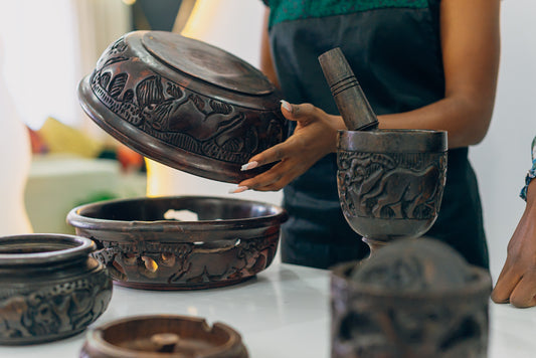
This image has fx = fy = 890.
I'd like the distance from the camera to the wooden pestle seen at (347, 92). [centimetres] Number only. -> 117.2
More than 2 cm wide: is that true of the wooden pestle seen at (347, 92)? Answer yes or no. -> yes
